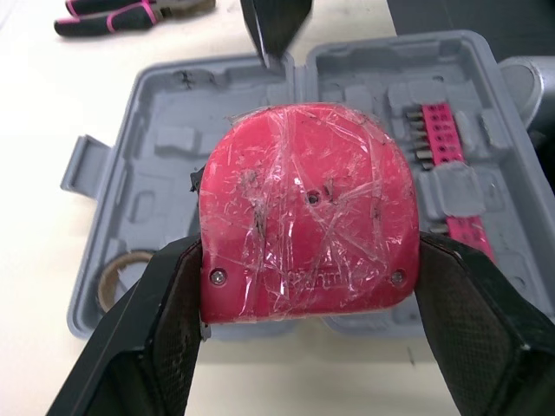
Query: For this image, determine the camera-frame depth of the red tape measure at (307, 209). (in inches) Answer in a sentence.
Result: The red tape measure at (307, 209) appears at a camera distance of 3.5 inches.
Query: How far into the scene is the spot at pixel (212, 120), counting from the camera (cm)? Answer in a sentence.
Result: The camera is separated from the spot at pixel (212, 120) by 24.0 centimeters.
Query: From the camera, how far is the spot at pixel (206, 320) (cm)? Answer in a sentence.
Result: The distance between the lens and the spot at pixel (206, 320) is 8.7 centimeters.
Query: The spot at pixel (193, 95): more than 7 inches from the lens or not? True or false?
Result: true
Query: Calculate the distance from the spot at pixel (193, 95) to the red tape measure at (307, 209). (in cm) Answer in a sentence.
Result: Between the spot at pixel (193, 95) and the red tape measure at (307, 209), the distance is 20.3 centimeters.
